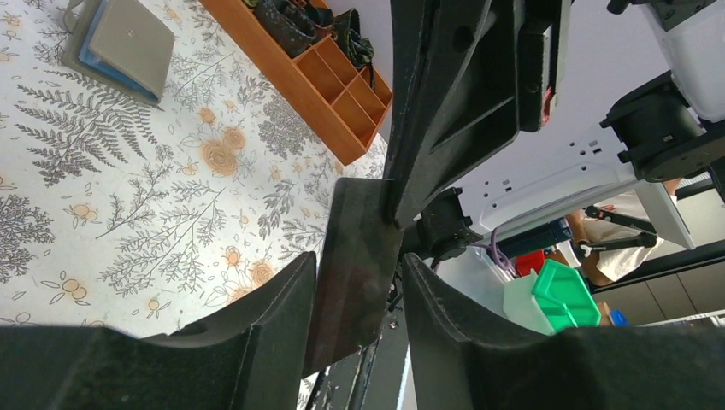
**Question:** distance camera the spot at column 155, row 53
**Answer:** 15.1 inches

**Question:** What is the Euclidean distance between the spot at column 698, row 257 and the card holder near column 128, row 43?
**Answer:** 174.1 inches

**Question:** Which is farther away in this picture, the card holder near column 128, row 43 or the spot at column 445, row 62?
**Answer:** the card holder near column 128, row 43

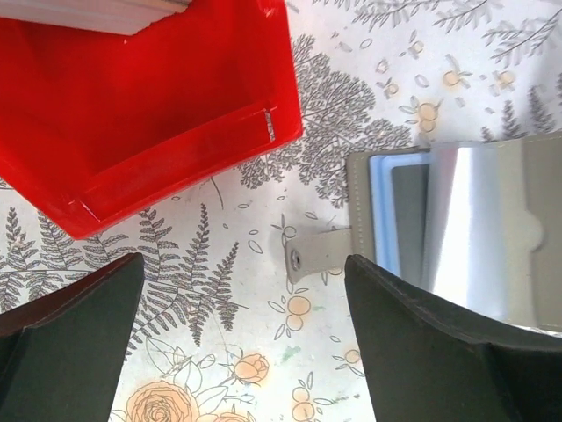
**Question:** distance camera the red bin near column 113, row 114
**Answer:** 7.8 inches

**Question:** What is the Euclidean distance between the red bin near column 113, row 114 and the spot at column 409, row 54?
**Answer:** 6.7 inches

**Question:** Which is farther away in this picture, the spot at column 416, row 301 or the spot at column 409, row 54?
**Answer:** the spot at column 409, row 54

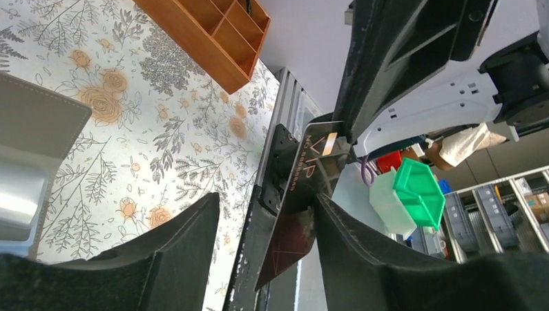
**Question:** distance camera the spot at column 143, row 202
**Answer:** 12.4 inches

**Question:** What is the Euclidean distance between the spot at column 257, row 305 and the dark credit card near column 306, row 197?
**Answer:** 11.7 inches

**Question:** Which is farther away in this picture, the dark credit card near column 306, row 197 or the spot at column 257, row 305?
**Answer:** the spot at column 257, row 305

